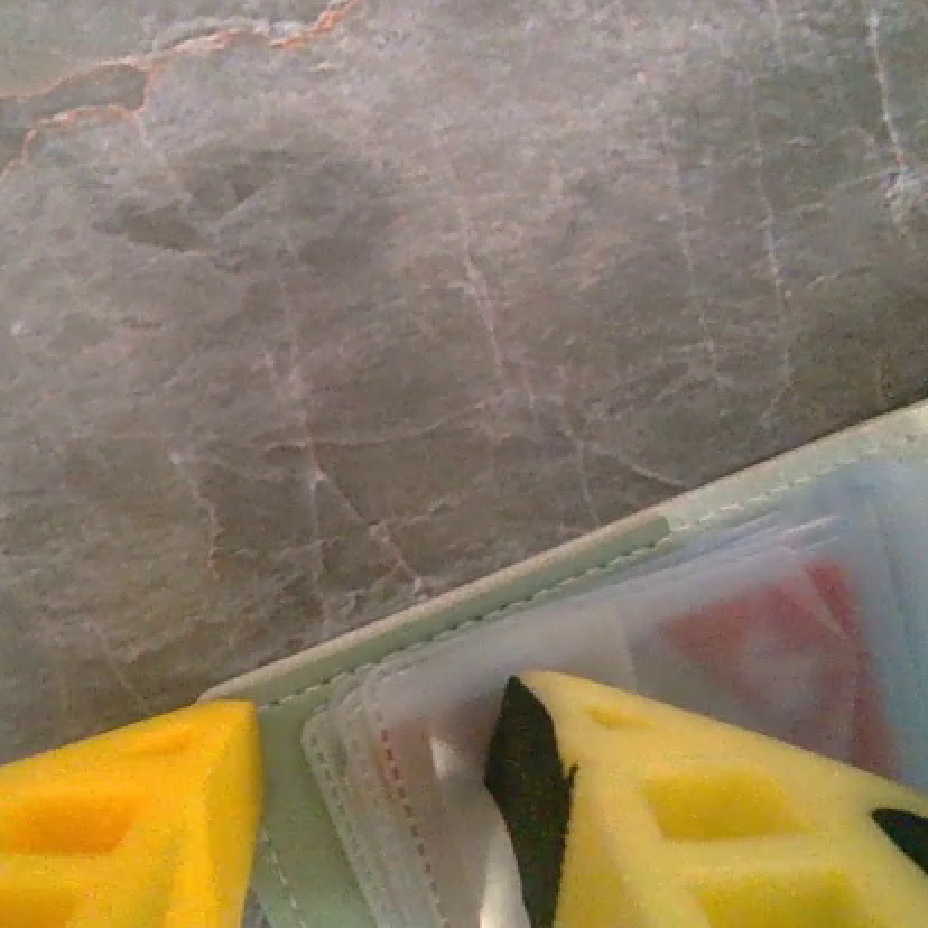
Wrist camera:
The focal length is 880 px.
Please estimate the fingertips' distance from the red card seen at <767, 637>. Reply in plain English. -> Straight-line range from the fingertips to the red card seen at <767, 637>: 46 millimeters.
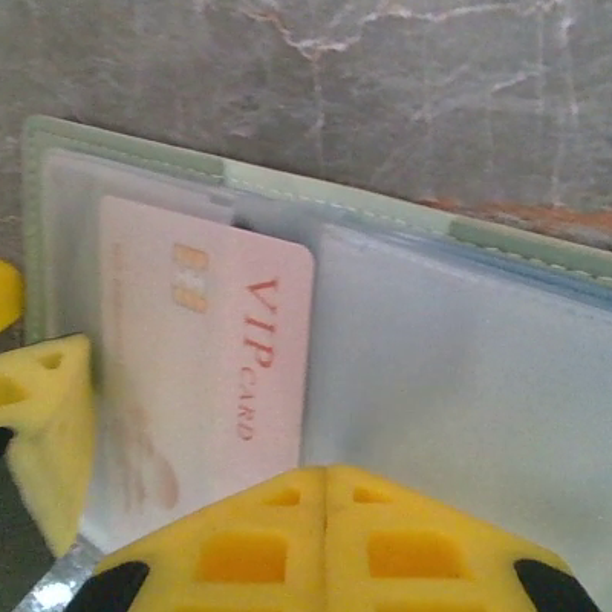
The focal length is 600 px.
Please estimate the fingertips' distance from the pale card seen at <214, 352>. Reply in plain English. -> Straight-line range from the fingertips to the pale card seen at <214, 352>: 32 millimeters.
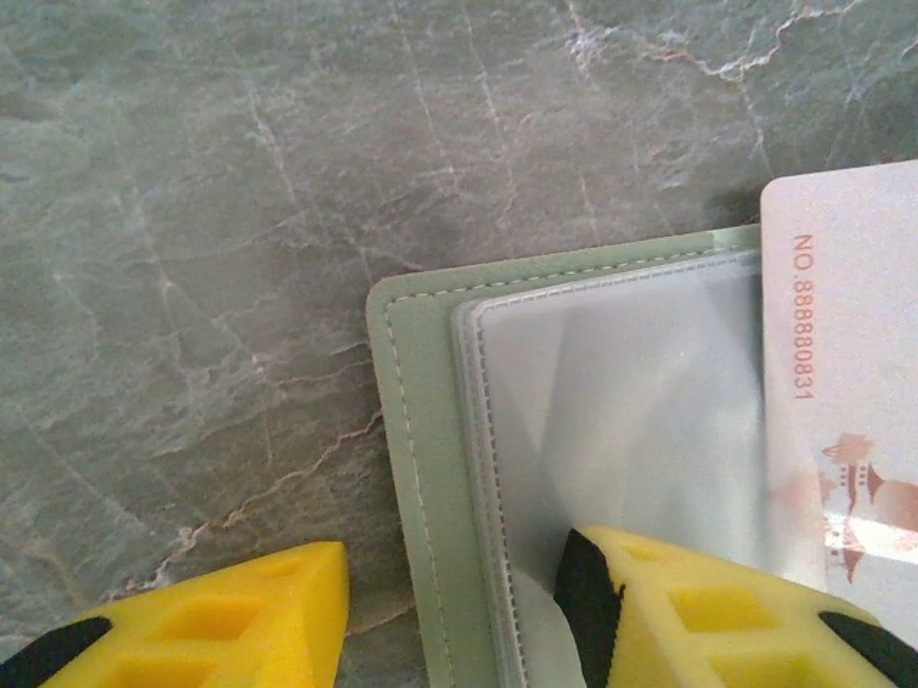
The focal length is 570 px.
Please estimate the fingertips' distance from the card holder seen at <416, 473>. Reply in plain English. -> Straight-line range from the fingertips to the card holder seen at <416, 473>: 16 millimeters.
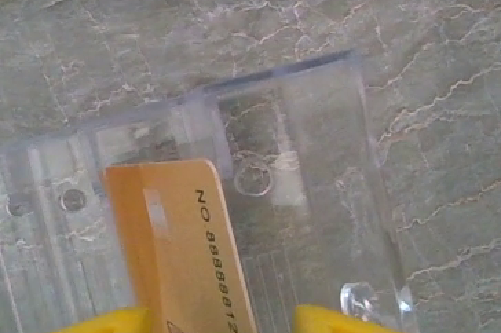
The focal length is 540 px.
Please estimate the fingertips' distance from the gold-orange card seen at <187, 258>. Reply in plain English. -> Straight-line range from the fingertips to the gold-orange card seen at <187, 258>: 15 millimeters.
